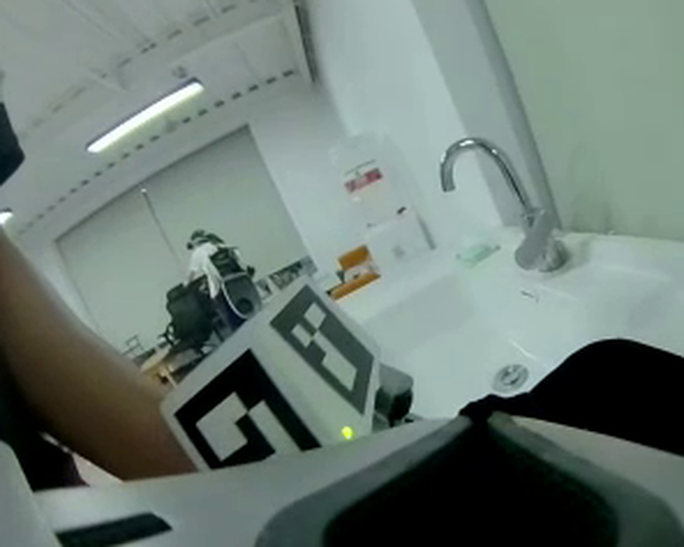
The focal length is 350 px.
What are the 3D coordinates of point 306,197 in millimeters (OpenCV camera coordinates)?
(-451, -904, 4346)

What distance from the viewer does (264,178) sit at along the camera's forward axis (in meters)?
4.413

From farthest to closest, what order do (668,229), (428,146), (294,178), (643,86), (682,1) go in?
(294,178) > (428,146) > (668,229) > (643,86) > (682,1)

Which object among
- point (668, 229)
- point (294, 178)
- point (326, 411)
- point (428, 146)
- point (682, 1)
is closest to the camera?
point (326, 411)

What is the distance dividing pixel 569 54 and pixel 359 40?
1.073 m

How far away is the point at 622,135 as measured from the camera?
41.1 cm

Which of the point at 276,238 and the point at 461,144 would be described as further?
the point at 276,238

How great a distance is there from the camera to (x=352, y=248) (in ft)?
14.378

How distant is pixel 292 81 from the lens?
408.3 centimetres

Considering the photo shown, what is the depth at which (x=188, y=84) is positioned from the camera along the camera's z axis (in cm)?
287.7

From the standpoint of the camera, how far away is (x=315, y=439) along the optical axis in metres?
0.113

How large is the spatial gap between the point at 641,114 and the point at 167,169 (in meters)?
5.111

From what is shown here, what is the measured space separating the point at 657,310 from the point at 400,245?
1.469 m

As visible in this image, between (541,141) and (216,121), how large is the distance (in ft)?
14.715

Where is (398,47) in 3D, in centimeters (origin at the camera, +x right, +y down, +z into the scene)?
(11.6, -62.9, 86.6)

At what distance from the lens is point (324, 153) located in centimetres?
418.3

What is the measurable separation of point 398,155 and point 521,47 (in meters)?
0.981

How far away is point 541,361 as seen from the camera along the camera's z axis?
1.668ft

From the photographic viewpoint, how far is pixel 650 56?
0.290 metres

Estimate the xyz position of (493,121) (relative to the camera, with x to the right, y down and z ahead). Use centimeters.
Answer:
(31.8, -34.6, 68.3)

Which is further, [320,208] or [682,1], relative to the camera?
[320,208]

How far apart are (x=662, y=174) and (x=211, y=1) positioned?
10.192ft

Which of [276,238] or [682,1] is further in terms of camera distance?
[276,238]
